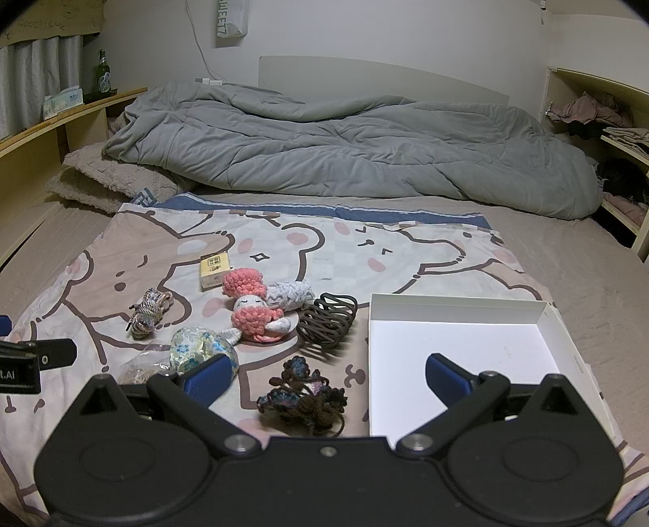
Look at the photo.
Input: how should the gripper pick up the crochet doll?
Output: gently, around its soft body
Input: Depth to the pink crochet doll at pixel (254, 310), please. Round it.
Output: approximately 38 centimeters
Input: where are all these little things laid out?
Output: they're on a cartoon-print blanket spread over a bed.
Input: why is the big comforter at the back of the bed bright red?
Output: it isn't red, it's grey
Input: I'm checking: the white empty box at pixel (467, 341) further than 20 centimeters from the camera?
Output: yes
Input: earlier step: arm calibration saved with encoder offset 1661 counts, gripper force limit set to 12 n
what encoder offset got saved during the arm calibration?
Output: the saved encoder offset was 1661 counts.
